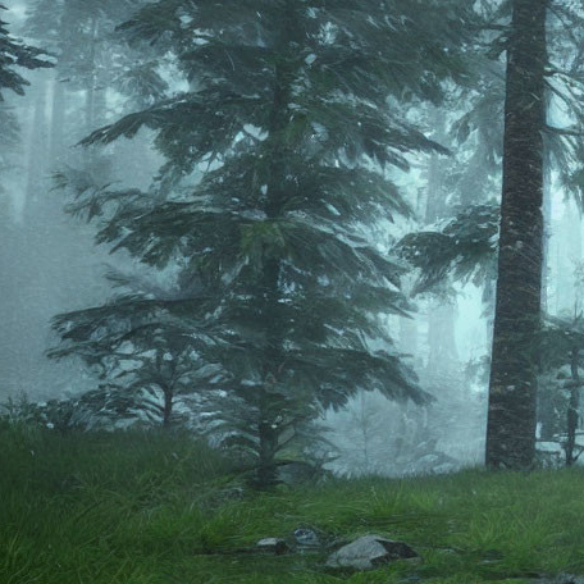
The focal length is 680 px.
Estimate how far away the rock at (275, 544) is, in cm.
484.8
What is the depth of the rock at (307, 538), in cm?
521.1
